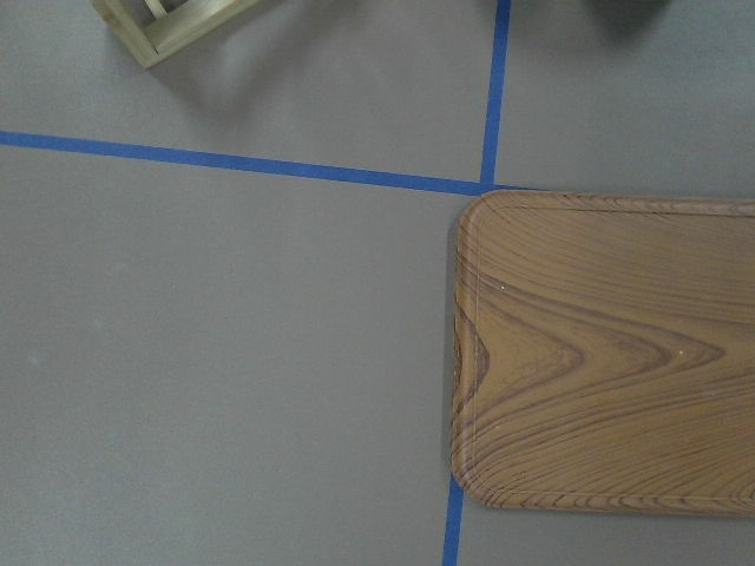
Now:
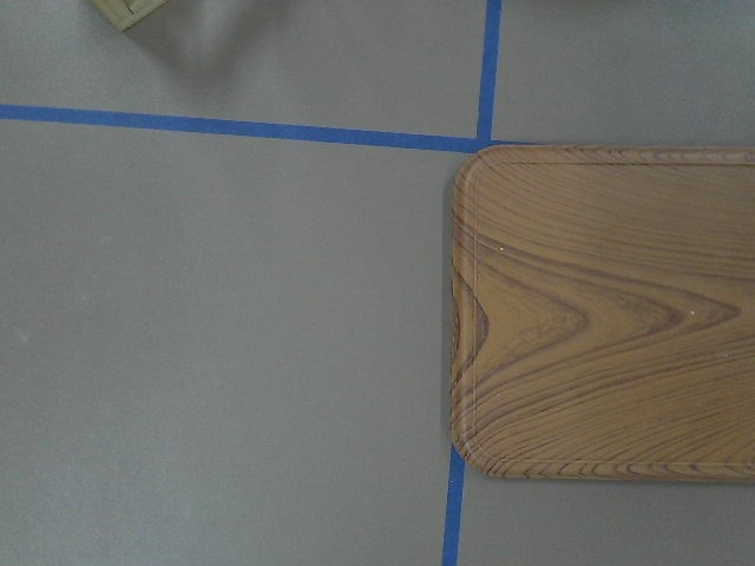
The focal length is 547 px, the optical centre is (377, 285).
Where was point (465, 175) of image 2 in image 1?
[469, 216]
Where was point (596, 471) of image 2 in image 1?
[589, 503]
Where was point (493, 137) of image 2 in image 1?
[496, 182]
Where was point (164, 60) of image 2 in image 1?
[185, 98]
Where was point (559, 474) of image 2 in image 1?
[555, 505]
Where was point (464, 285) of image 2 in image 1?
[466, 321]
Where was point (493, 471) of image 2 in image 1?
[491, 501]
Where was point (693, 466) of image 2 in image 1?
[682, 500]
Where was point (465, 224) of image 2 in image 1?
[468, 263]
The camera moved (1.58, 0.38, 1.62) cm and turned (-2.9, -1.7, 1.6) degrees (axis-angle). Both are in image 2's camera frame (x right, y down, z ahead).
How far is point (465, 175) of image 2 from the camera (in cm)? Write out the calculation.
Same point in image 1: (469, 216)
Lens distortion: small
Without the rotation = (469, 216) rotated by (2.9, 1.7, -1.6) degrees = (484, 184)
Disparity in x = 484 − 465 = 19 px
Pixels from centre = 484 − 377 = 107 px
Depth = (focal length × move right − pixels from centre × move ahead) / disparity = (547 × 1.58 − 107 × 1.62) / 19 = (864.26 − 173.34) / 19 = 690.92 / 19 = 36.4 cm
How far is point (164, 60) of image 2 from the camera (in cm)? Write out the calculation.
Same point in image 1: (185, 98)
Lens distortion: small
Without the rotation = (185, 98) rotated by (2.9, 1.7, -1.6) degrees = (194, 74)
Disparity in x = 194 − 164 = 30 px
Pixels from centre = 194 − 377 = -183 px
Depth = (focal length × move right − pixels from centre × move ahead) / disparity = (547 × 1.58 − (-183) × 1.62) / 30 = (864.26 − (-296.46)) / 30 = 1160.72 / 30 = 38.7 cm
